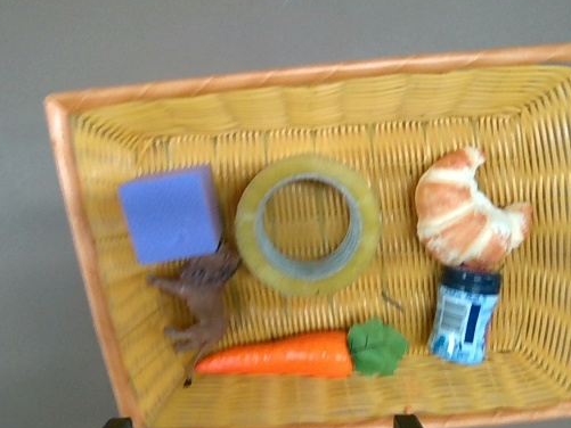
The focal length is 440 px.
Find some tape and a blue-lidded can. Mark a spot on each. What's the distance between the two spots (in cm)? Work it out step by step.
Tape: pixel (293, 277), depth ≈ 34.9 cm
Blue-lidded can: pixel (467, 291), depth ≈ 35.4 cm
Offset across the image ≈ 14.1 cm
Depth offset = 35.4 − 34.9 = 0.5 cm
Distance = √(offset across the image² + depth offset²) = √(14.1² + 0.5²) = 14.1 cm
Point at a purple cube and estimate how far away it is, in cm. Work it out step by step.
Location: (171, 206)
Edges: (162, 173), (182, 258)
Span in the image = √((182 − 162)² + (258 − 173)²) = 87 px
Real span ≈ 6.3 cm
Distance = focal length × real span ÷ span in the image = 440 × 6.3 ÷ 87 = 31.9 cm
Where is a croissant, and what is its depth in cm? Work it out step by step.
Location: (463, 229)
Edges: (427, 171), (504, 256)
Span in the image = √((504 − 427)² + (256 − 171)²) = 115 px
Real span ≈ 9.1 cm
Distance = focal length × real span ÷ span in the image = 440 × 9.1 ÷ 115 = 34.8 cm
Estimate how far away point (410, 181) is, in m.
0.376
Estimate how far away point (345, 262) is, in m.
0.348
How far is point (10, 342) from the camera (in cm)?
41.8
